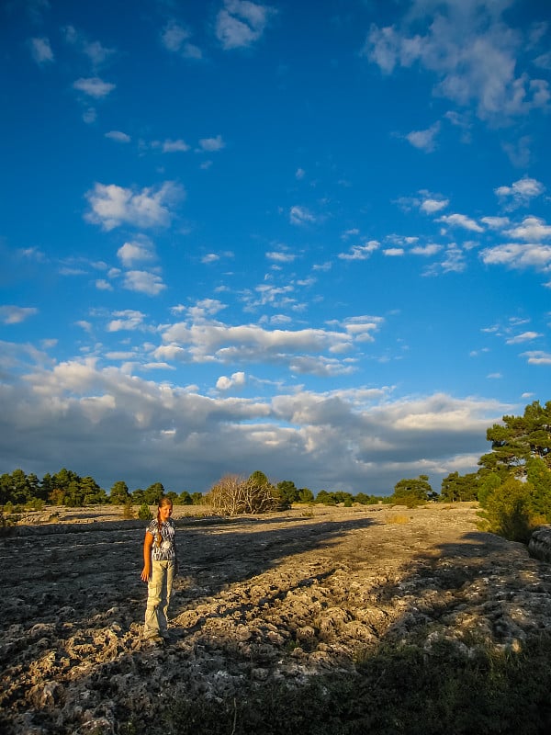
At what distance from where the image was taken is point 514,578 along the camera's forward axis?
430 inches

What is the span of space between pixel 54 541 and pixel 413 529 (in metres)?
16.1

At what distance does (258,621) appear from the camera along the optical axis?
8.15 metres

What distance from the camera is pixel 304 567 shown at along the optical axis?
1314cm

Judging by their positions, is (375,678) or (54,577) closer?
(375,678)

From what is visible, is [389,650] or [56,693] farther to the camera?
[389,650]

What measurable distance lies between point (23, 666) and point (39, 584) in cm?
528

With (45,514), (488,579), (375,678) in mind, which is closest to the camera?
(375,678)

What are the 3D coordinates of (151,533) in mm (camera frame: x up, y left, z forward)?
(-2773, 2082, 8180)

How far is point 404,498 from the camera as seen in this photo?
68062mm

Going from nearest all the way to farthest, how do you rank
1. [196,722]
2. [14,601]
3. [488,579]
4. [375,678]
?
[196,722] → [375,678] → [14,601] → [488,579]

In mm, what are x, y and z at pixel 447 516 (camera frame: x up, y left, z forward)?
(-10655, -12294, 34906)

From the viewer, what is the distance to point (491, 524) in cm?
2325

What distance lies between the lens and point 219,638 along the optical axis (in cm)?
734

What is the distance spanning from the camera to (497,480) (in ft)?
98.6

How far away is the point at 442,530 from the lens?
22.9 m

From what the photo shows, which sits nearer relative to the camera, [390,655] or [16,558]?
[390,655]

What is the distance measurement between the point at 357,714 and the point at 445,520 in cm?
2756

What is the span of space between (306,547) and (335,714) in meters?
12.5

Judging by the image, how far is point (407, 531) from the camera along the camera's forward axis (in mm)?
22297

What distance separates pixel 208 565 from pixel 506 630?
833 cm

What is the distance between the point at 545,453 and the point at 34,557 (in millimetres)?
53118

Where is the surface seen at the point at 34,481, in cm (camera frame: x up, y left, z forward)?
(-1777, 3747, 7600)
